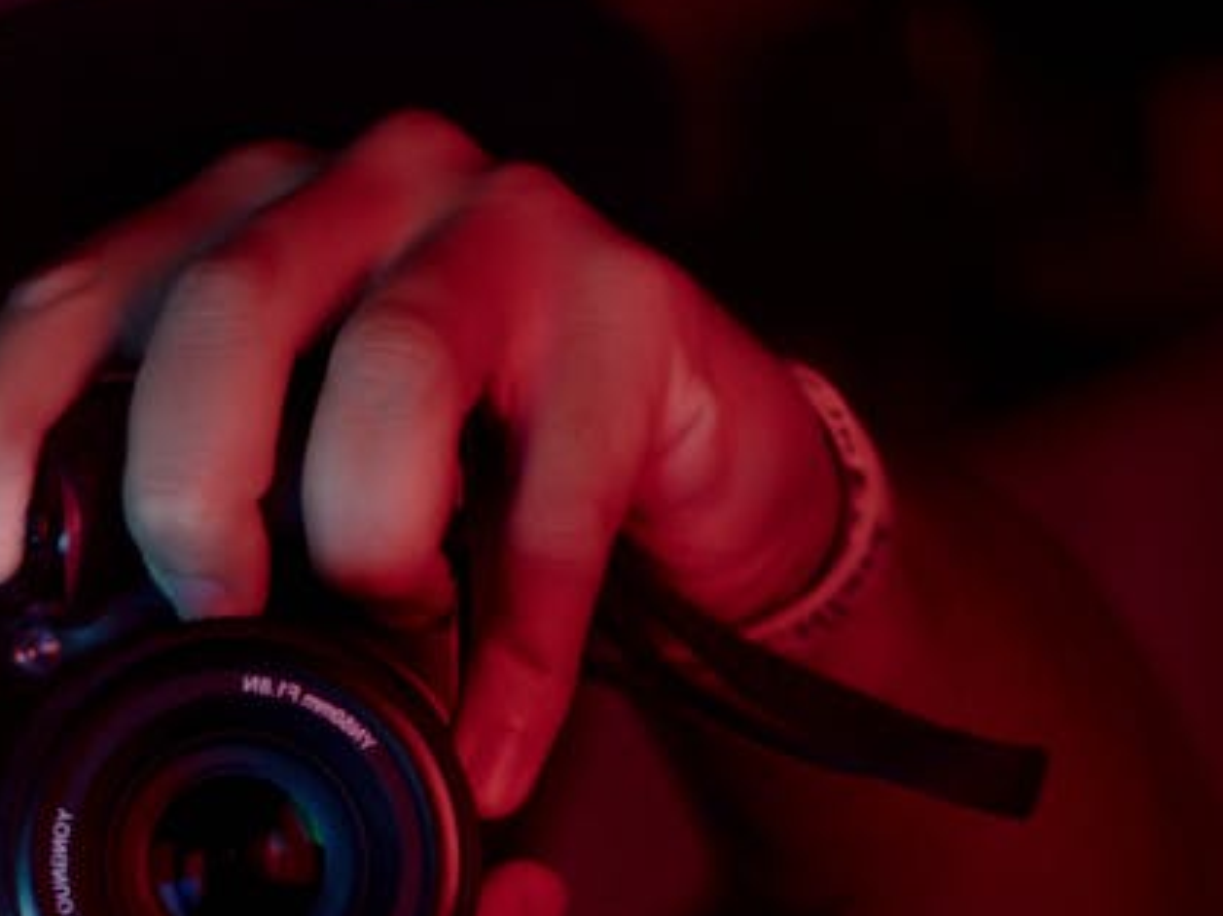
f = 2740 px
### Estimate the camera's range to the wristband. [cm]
~53.4 cm.

